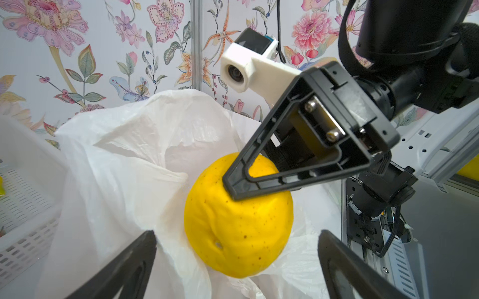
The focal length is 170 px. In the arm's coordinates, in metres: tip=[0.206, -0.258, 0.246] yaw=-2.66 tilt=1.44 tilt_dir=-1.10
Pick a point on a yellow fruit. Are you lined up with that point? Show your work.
Yellow fruit: pixel (237, 233)
Where the gripper would land, going straight down: (235, 242)
Offset right in the picture: about 0.000 m
Offset up in the picture: about 0.000 m
Picture right, in the arm's axes = (cos(yaw), sin(yaw)) = (cos(-2.66), sin(-2.66)) = (-0.886, -0.463)
Picture up, in the arm's axes = (-sin(yaw), cos(yaw)) = (0.463, -0.886)
Move = offset right * picture right + offset up * picture up = 0.000 * (-0.886, -0.463) + 0.000 * (0.463, -0.886) = (0.000, 0.000) m
New position = tip + move = (0.206, -0.258) + (0.000, 0.000) = (0.206, -0.258) m
Distance to move = sqrt(0.000^2 + 0.000^2) = 0.000 m
Lined up (within 0.02 m)? 0.000 < 0.02, so yes
